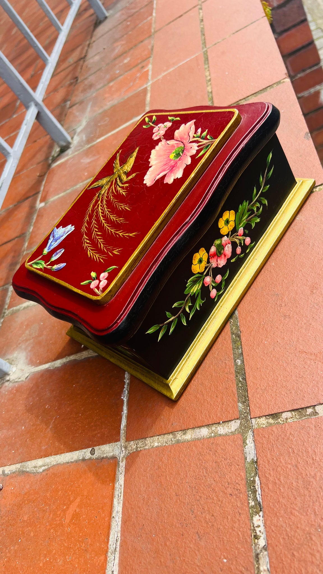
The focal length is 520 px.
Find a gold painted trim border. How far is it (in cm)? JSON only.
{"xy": [218, 312], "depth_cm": 65.0}
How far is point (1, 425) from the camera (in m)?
0.750
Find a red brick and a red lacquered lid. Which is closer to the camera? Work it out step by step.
Red brick: pixel (295, 38), depth ≈ 124.6 cm
Red lacquered lid: pixel (141, 214), depth ≈ 57.7 cm
Depths: 57.7 < 124.6
Closer to the camera: red lacquered lid
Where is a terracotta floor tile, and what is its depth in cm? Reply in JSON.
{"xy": [193, 400], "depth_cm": 61.2}
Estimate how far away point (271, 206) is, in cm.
67.9
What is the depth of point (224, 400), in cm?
59.4
